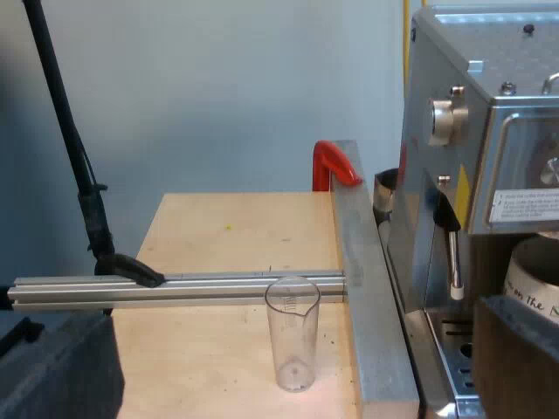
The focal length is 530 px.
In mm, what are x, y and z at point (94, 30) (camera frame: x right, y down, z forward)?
(-391, -393, 1088)

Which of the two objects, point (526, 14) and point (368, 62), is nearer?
point (526, 14)

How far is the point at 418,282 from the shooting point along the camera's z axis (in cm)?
52.5

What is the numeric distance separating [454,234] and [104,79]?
2.994 ft

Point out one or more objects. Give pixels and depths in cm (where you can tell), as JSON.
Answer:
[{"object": "white mug", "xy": [534, 278], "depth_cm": 43.8}, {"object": "espresso machine", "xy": [490, 131], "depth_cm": 31.9}, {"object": "drip tray", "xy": [454, 342], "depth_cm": 50.1}, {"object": "thick metal block", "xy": [362, 288], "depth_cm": 57.7}, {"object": "clear measuring glass", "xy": [293, 342]}, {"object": "black stand", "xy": [83, 192], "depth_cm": 97.0}]

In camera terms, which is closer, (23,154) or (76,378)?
(76,378)

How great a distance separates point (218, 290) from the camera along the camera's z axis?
632 millimetres

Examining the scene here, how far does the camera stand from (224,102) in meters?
1.158

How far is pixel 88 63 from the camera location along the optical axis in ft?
3.689

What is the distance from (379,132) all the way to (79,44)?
66.4cm

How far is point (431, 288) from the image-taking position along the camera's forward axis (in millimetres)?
527

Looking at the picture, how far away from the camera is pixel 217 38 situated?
1087 millimetres

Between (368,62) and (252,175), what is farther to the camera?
(252,175)

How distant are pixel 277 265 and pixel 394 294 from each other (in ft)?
0.579

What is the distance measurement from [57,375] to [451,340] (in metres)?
0.463

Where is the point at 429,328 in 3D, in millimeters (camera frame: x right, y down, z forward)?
(139, 103, 519)

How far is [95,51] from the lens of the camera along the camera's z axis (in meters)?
1.110

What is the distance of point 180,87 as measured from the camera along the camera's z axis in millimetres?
1143
